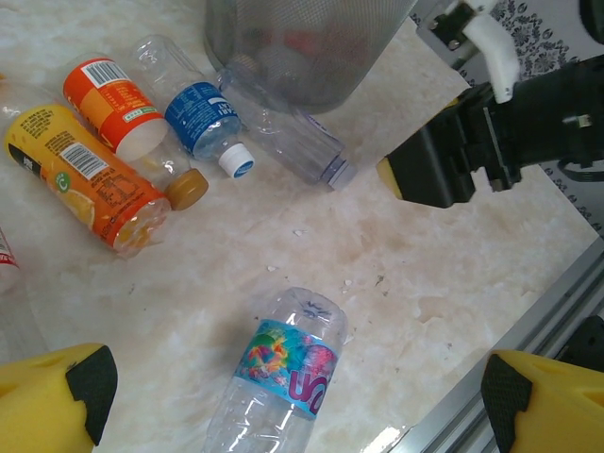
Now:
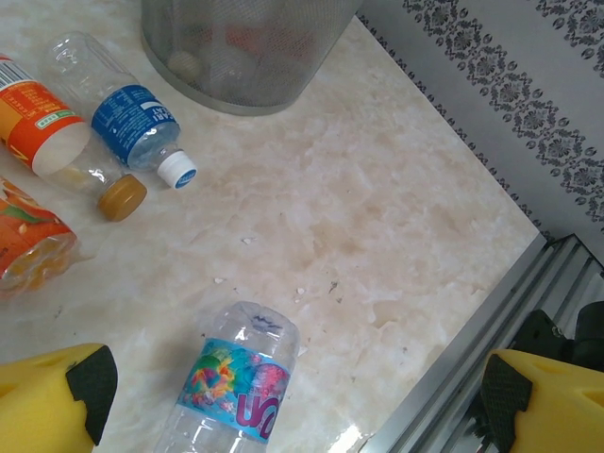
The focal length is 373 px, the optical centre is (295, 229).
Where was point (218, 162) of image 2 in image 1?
[272, 158]
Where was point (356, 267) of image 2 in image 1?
[402, 262]
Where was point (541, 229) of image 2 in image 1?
[600, 233]
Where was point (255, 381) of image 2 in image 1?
[306, 360]
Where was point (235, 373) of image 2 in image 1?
[288, 351]
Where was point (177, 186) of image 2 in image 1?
[236, 175]
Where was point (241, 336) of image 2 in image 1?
[291, 321]
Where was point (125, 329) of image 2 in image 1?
[188, 308]
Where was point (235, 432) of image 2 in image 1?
[287, 405]
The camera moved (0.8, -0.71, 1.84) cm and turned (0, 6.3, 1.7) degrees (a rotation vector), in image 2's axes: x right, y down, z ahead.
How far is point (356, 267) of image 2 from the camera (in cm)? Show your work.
Match in image 1: (402, 262)
Lens distortion: small
Corrected for the turn = (402, 262) rotated by (0, -6.3, -1.7) degrees = (360, 259)
Parallax in y = 259 - 267 = -8 px, too small to triangulate
Estimated depth: about 40.8 cm
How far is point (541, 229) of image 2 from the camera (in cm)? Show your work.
Match in image 1: (600, 233)
Lens distortion: small
Corrected for the turn = (600, 233) rotated by (0, -6.3, -1.7) degrees = (537, 225)
Parallax in x = 537 - 541 = -4 px, too small to triangulate
Estimated depth: about 65.2 cm
